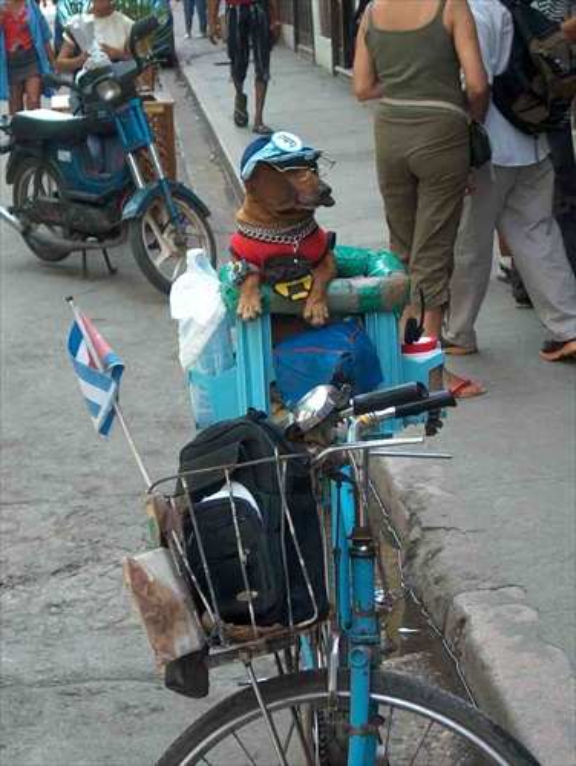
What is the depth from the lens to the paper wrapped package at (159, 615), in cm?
233.4
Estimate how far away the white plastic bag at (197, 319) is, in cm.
369.9
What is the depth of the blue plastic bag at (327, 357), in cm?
349.4
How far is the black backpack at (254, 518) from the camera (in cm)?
240.2
